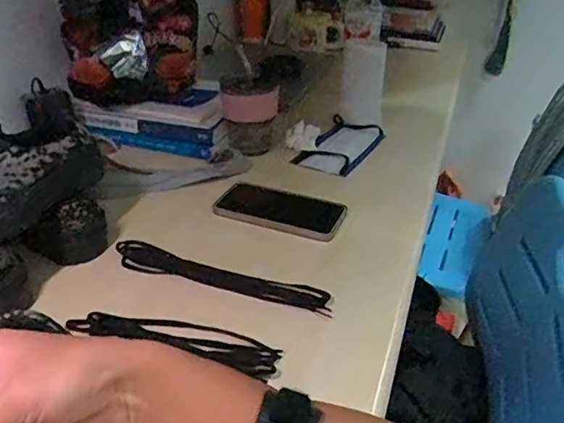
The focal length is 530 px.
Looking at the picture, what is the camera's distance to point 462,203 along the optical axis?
1.25m

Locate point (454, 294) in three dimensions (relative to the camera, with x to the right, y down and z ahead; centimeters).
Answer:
(33.8, 16.3, 104.6)

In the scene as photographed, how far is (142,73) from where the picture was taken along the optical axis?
76.3 cm

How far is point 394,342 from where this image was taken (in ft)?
1.63

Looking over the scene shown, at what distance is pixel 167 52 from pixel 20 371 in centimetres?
65.9

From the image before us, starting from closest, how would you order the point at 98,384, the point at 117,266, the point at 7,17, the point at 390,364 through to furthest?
1. the point at 98,384
2. the point at 390,364
3. the point at 117,266
4. the point at 7,17

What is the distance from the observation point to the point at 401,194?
3.746 feet

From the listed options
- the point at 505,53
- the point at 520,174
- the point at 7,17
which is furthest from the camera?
the point at 505,53

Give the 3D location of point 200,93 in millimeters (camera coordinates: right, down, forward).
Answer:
(-132, -191, 863)

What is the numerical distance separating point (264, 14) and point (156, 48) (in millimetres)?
655

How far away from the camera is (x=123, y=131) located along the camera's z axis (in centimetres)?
84.2

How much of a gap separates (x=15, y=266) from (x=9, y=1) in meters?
0.44

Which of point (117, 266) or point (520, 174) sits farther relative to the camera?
point (520, 174)

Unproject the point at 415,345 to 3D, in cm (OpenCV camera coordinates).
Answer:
(16.6, 16.7, 66.6)

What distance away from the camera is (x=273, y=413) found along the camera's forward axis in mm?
322

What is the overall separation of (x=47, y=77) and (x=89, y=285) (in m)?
0.40

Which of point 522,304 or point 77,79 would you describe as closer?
point 522,304

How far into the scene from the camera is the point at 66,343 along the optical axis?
32.5 centimetres

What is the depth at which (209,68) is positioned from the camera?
139.4cm

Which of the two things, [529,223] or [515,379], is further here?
[529,223]

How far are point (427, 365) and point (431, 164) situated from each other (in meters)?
0.56

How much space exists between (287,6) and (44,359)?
1267 millimetres

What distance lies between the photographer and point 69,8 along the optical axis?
2.628 feet
